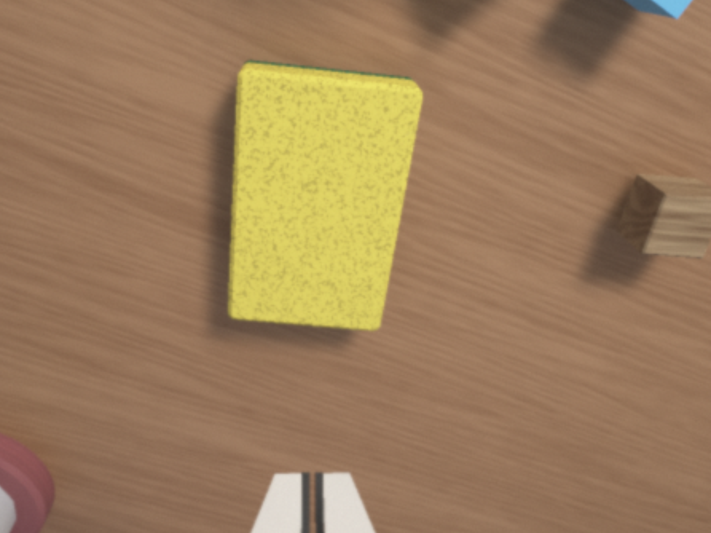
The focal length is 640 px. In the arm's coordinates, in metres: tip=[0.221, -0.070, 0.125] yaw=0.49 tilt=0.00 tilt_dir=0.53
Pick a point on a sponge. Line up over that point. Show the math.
Sponge: pixel (318, 192)
Where the gripper would land: (309, 211)
Offset right in the picture ~ 0.003 m
Offset up in the picture ~ 0.008 m
Picture right, in the arm's axes = (cos(yaw), sin(yaw)) = (cos(0.49), sin(0.49)) = (0.882, 0.471)
Picture up, in the arm's axes = (-sin(yaw), cos(yaw)) = (-0.471, 0.882)
Move = offset right * picture right + offset up * picture up = 0.003 * (0.882, 0.471) + 0.008 * (-0.471, 0.882) = (-0.001, 0.008) m
Goal = tip + move = (0.221, -0.070) + (-0.001, 0.008) = (0.220, -0.062) m
Distance to move = sqrt((-0.001)**2 + 0.008**2) = 0.008 m
Lined up to begin with (within 0.02 m)? 0.008 < 0.02, so yes
